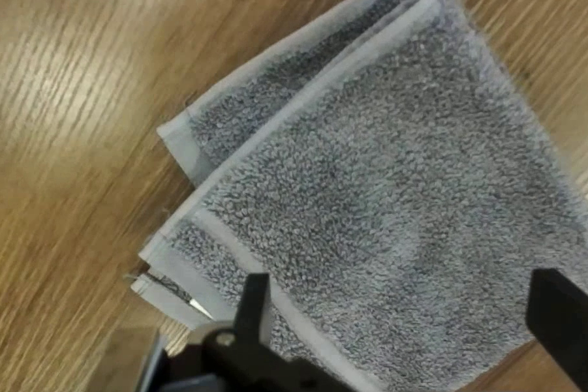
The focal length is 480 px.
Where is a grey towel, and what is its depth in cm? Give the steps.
Location: (395, 197)
Edges: (281, 318), (541, 128)
Apparent size = √((541 - 281)² + (318 - 128)²) = 322 px
Actual size ≈ 15.4 cm
Distance = focal length · actual size / apparent size = 480 · 15.4 / 322 = 23.0 cm
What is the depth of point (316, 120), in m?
0.206
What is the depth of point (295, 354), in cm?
25.5
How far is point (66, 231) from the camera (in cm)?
24.0
